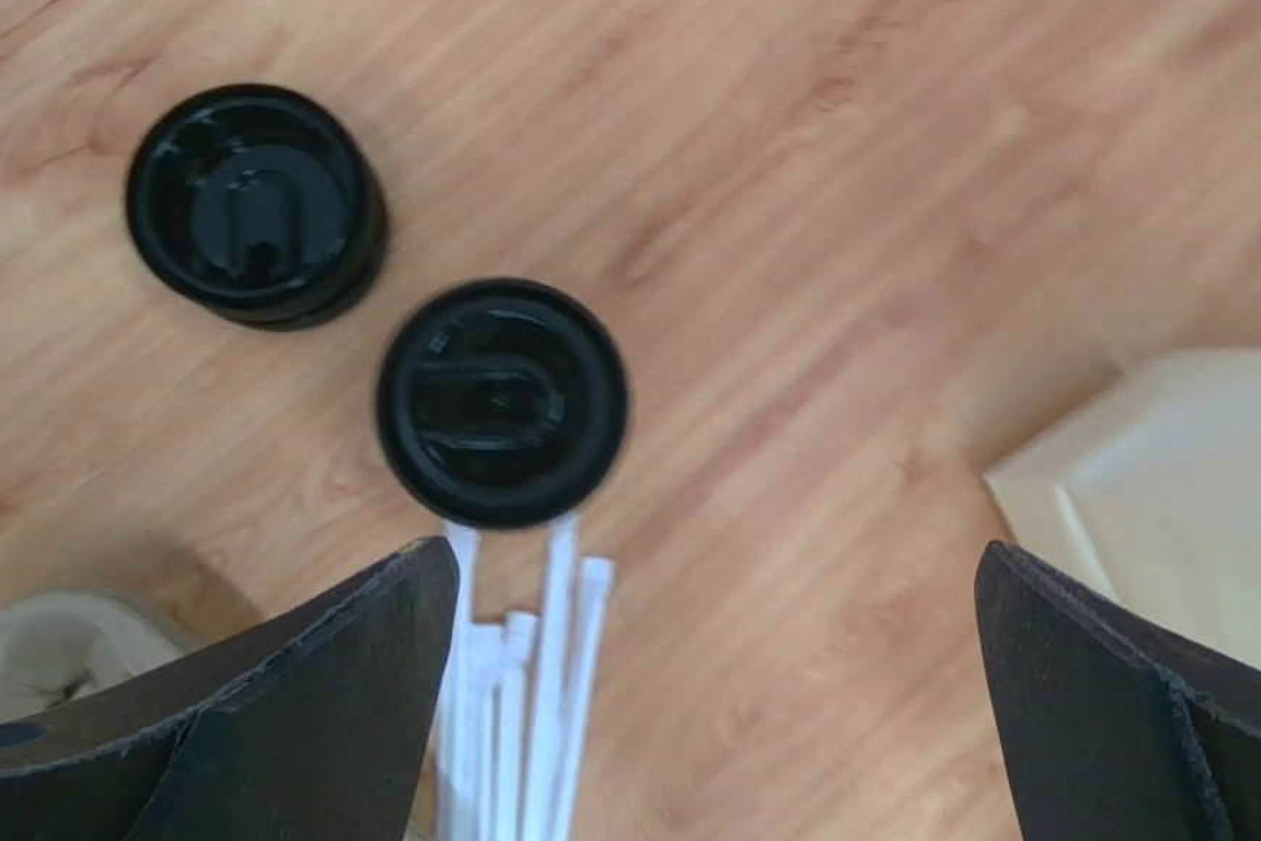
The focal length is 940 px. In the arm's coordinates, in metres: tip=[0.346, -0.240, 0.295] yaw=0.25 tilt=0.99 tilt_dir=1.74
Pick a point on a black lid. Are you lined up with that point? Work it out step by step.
Black lid: pixel (502, 400)
Where the gripper would land, going straight down: (645, 556)
Gap right in the picture ≈ -0.054 m
Gap up in the picture ≈ 0.053 m
Picture right, in the arm's axes = (cos(yaw), sin(yaw)) = (cos(0.25), sin(0.25)) = (0.969, 0.247)
Picture up, in the arm's axes = (-sin(yaw), cos(yaw)) = (-0.247, 0.969)
Move = gap right · picture right + gap up · picture up = -0.054 · (0.969, 0.247) + 0.053 · (-0.247, 0.969) = (-0.065, 0.038) m
Goal = tip + move = (0.346, -0.240) + (-0.065, 0.038) = (0.281, -0.202) m
Length of the move = √((-0.065)² + 0.038²) = 0.075 m
Lined up (within 0.02 m)? 0.075 ≥ 0.02, so no
